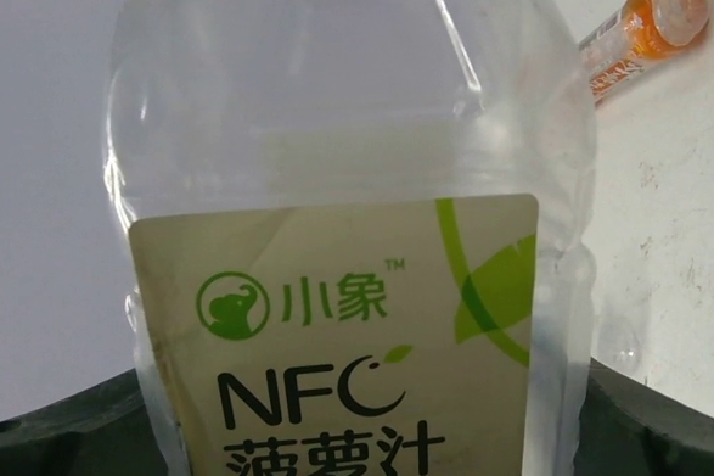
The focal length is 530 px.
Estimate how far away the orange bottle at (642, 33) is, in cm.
45.9
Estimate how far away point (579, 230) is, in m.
0.556
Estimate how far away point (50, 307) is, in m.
0.634
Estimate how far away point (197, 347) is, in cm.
8.5
